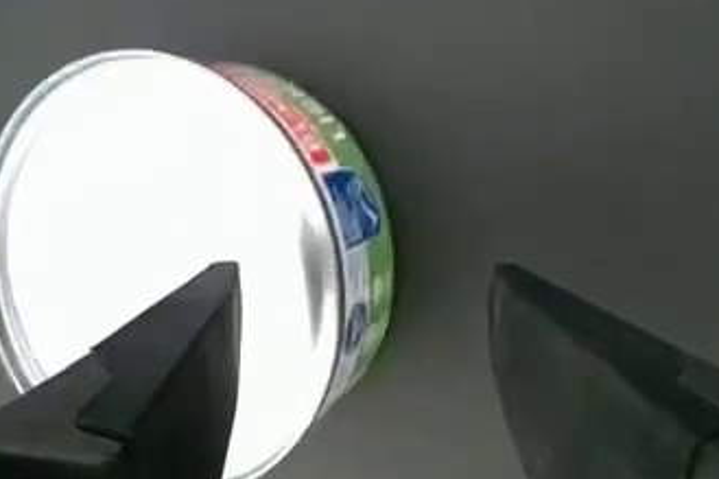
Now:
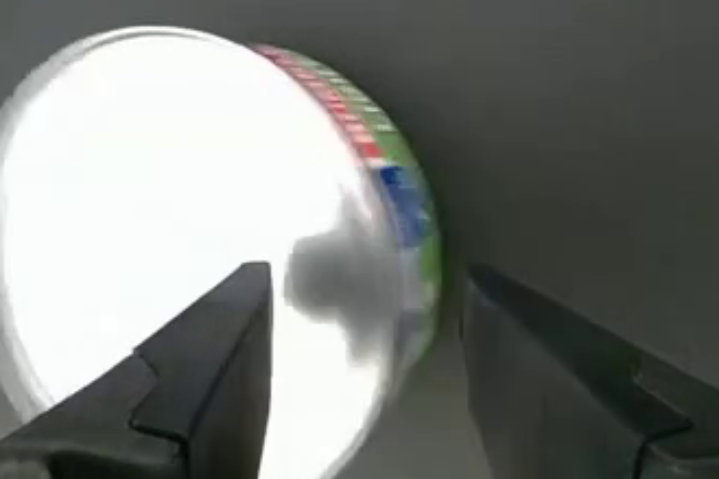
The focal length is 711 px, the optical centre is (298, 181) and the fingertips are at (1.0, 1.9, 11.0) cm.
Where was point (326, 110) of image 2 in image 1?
[280, 124]
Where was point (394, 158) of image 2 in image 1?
[343, 163]
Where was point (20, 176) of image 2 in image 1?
[27, 190]
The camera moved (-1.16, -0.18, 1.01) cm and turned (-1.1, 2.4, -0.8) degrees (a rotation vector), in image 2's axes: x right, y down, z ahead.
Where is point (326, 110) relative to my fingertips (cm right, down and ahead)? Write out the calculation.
Same point in image 1: (280, 124)
Lens distortion: small
Without the rotation = (280, 124) rotated by (1.1, -2.4, 0.8) degrees = (251, 110)
Disparity in x = 251 - 326 = -75 px
Pixels from centre = 251 - 298 = -47 px
Depth = (focal length * move right - pixels from centre * move ahead) / disparity = (711 * (-1.16) - (-47) * 1.01) / (-75) = (-824.76 - (-47.47)) / (-75) = -777.29 / (-75) = 10.4 cm
Right of the camera = (x - centre x) * depth / focal length = (326 - 298) * 10.4 / 711 = 0.4 cm
Down from the camera = (y - centre y) * depth / focal length = (110 - 181) * 10.4 / 711 = -1.0 cm
Offset = (right, down, depth) - fingertips = (0.4, -1.0, 10.4) - (1.0, 1.9, 11.0) = (-0.6, -2.9, -0.6) cm
Would closing now pinch that exact spot? no
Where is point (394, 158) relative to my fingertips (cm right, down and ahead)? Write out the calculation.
Same point in image 1: (343, 163)
Lens distortion: small
Without the rotation = (343, 163) rotated by (1.1, -2.4, 0.8) degrees = (314, 150)
Disparity in x = 314 - 394 = -80 px
Pixels from centre = 314 - 298 = 16 px
Depth = (focal length * move right - pixels from centre * move ahead) / disparity = (711 * (-1.16) - 16 * 1.01) / (-80) = (-824.76 - 16.16) / (-80) = -840.92 / (-80) = 10.5 cm
Right of the camera = (x - centre x) * depth / focal length = (394 - 298) * 10.5 / 711 = 1.4 cm
Down from the camera = (y - centre y) * depth / focal length = (158 - 181) * 10.5 / 711 = -0.3 cm
Offset = (right, down, depth) - fingertips = (1.4, -0.3, 10.5) - (1.0, 1.9, 11.0) = (0.4, -2.2, -0.5) cm
Would closing now pinch that exact spot? no
